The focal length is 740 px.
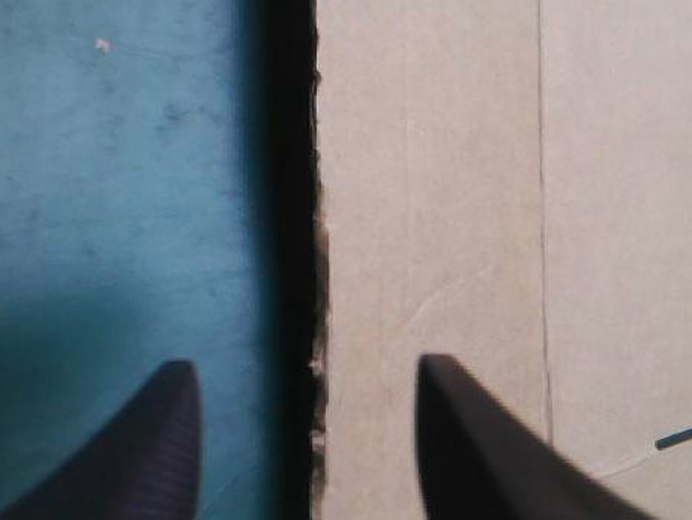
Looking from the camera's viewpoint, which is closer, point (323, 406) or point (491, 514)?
point (491, 514)

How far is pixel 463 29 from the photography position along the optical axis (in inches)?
9.27

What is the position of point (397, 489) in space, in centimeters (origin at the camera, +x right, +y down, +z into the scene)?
(1.5, 6.7, 22.4)

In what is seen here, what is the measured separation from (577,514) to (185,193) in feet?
0.42

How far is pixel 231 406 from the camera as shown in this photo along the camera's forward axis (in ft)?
0.63

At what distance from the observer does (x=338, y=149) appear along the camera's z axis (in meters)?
0.21

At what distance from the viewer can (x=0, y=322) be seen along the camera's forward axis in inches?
6.22

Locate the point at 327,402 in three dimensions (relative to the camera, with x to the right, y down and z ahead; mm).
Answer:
(-5, 39, 207)

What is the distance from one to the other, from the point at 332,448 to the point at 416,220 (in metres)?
0.07

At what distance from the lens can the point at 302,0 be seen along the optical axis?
20.0 cm

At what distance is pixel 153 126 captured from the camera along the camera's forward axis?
17.7cm

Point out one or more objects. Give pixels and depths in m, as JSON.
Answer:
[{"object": "box", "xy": [550, 194], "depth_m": 0.261}]

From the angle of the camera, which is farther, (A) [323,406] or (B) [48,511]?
(A) [323,406]

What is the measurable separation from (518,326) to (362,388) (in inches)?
2.62

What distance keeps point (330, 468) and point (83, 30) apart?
0.13 meters

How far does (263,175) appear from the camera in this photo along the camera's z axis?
19.4cm

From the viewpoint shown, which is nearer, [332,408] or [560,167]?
[332,408]

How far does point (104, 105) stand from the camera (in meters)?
0.17
